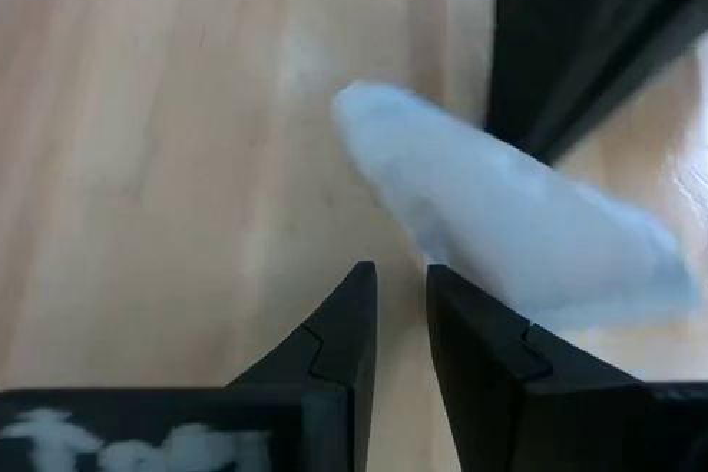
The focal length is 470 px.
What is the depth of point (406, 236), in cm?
10.6
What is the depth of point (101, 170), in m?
0.10
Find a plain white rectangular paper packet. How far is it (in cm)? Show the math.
Pixel: (568, 254)
Opposite edges: (342, 140), (680, 313)
Size in the image = √((680 − 342)² + (313 − 140)²) = 380 px
Real size ≈ 9.5 cm
Distance = focal length × real size ÷ size in the image = 470 × 9.5 ÷ 380 = 11.8 cm
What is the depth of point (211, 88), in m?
0.11
